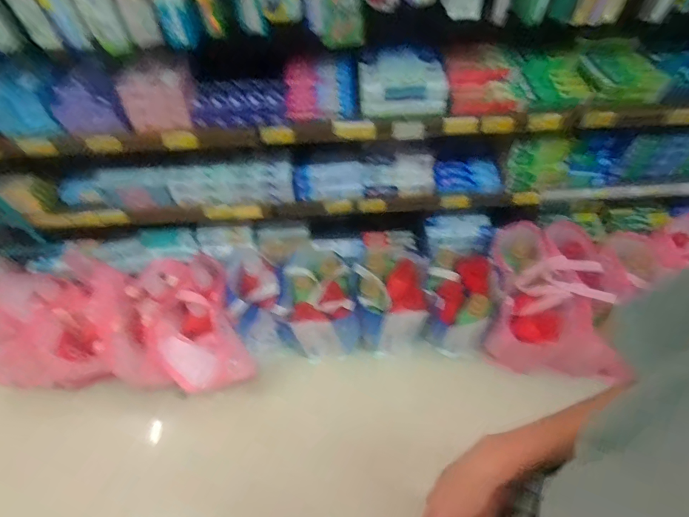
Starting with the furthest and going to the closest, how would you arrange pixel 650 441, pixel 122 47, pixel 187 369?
pixel 187 369 → pixel 122 47 → pixel 650 441

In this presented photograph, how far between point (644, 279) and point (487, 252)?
1.550 ft

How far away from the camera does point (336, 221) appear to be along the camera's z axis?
1619 mm

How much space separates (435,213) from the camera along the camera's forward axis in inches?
60.59

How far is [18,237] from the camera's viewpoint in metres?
1.50

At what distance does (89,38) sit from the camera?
0.98 metres

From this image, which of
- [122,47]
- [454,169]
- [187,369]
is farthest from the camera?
[454,169]

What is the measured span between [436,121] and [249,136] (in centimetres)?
53.2

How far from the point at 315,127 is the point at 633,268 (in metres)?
1.12

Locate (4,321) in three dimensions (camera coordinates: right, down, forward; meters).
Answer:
(-1.194, 0.222, 1.451)

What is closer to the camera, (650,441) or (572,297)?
(650,441)

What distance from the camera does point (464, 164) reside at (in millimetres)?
1429

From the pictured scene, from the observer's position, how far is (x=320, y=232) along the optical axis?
1.64 meters

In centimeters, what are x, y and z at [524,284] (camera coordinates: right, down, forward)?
(59.7, 8.4, 137.8)

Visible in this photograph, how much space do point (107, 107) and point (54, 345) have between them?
0.81 m

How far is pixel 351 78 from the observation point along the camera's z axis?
1185 mm

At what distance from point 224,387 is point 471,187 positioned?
41.42 inches

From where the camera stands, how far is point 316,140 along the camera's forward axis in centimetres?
121.5

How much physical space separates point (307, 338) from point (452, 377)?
2.016 feet

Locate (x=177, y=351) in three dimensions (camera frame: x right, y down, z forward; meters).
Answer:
(-0.525, 0.292, 1.302)

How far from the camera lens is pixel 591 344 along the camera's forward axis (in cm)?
135.2

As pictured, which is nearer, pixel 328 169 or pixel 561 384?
pixel 328 169
